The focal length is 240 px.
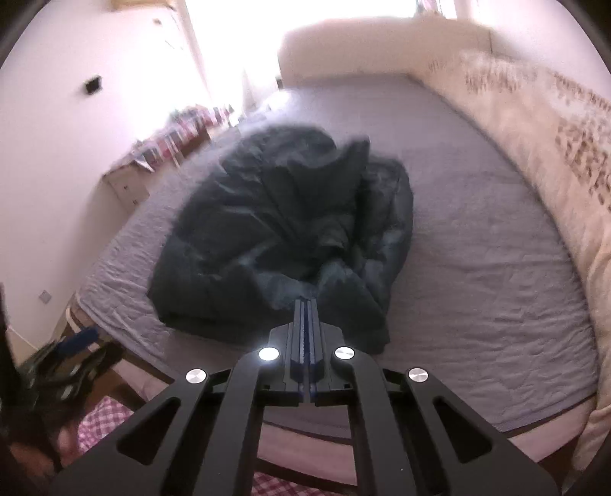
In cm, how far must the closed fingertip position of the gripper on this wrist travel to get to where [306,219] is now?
11.1

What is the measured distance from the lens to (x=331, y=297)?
16.3 centimetres

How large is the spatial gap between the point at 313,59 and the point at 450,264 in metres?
1.96

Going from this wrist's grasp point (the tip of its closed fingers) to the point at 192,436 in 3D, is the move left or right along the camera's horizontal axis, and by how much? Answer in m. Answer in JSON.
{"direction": "left", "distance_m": 0.032}

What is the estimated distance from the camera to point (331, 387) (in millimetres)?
67

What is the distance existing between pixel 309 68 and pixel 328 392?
2.10 m

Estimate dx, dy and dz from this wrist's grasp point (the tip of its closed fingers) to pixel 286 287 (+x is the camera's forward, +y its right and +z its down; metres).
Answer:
(0.051, -0.014, -0.008)

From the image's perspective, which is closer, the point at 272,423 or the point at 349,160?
the point at 272,423

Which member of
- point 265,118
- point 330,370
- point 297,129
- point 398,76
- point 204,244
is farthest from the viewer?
point 398,76

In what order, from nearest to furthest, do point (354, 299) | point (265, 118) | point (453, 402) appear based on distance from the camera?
point (453, 402) < point (354, 299) < point (265, 118)

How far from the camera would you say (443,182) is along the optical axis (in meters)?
0.36

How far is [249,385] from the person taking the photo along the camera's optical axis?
0.06m

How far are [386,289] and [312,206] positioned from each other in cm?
10.5

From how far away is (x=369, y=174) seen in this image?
249 mm

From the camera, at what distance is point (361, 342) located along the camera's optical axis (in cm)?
17.5

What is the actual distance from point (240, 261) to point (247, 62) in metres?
4.02

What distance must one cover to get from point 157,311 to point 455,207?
439 millimetres

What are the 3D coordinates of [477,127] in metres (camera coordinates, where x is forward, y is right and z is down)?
(0.525, 0.559, -0.395)

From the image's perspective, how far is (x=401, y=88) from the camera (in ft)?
3.28

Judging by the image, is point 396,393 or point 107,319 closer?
point 396,393

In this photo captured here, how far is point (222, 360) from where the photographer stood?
0.741 feet

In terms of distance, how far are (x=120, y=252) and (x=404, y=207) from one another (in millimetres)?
568

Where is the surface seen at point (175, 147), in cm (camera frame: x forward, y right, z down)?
(138.9, -91.1, -74.0)

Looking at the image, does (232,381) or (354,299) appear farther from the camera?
(354,299)

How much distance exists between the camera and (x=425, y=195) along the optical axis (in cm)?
34.2

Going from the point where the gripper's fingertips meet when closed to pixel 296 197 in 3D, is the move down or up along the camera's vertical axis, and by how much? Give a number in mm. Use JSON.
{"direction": "up", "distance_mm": 87}

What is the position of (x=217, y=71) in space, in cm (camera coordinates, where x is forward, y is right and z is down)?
(223.4, -110.0, -231.1)
